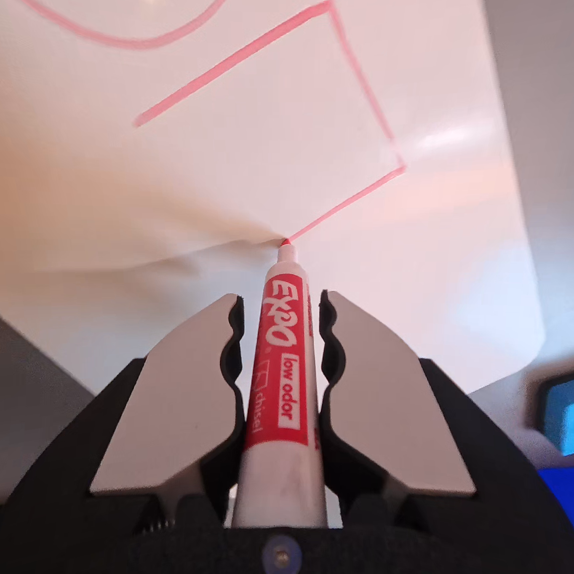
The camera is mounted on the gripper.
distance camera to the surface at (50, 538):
2.0 inches.
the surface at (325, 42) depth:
5.1 inches.
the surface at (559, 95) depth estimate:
5.8 inches.
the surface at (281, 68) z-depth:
5.2 inches.
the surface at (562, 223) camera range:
6.7 inches.
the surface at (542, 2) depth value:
5.3 inches.
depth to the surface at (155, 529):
2.3 inches.
